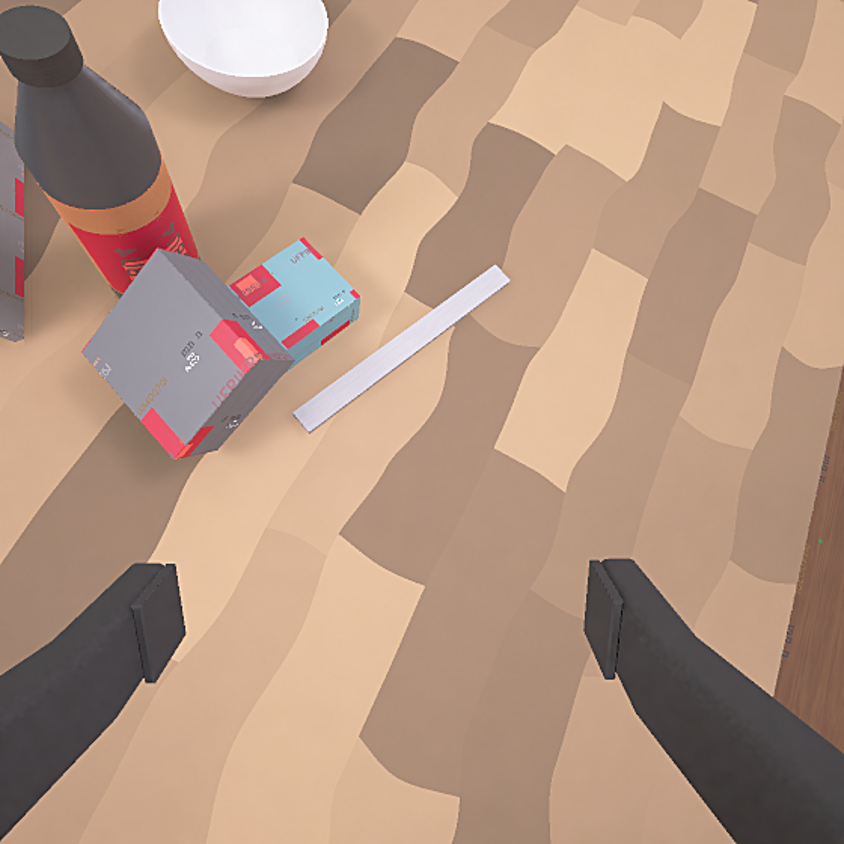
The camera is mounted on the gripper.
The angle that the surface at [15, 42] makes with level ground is 0°.
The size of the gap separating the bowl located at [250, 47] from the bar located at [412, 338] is 20 cm.
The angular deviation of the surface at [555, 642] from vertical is 90°.
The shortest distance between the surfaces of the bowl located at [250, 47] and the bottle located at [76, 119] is 11 cm.
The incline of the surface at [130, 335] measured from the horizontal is 34°.
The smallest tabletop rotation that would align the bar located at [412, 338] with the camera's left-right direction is 42°.
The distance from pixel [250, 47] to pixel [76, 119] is 27 cm.
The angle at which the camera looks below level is 70°.
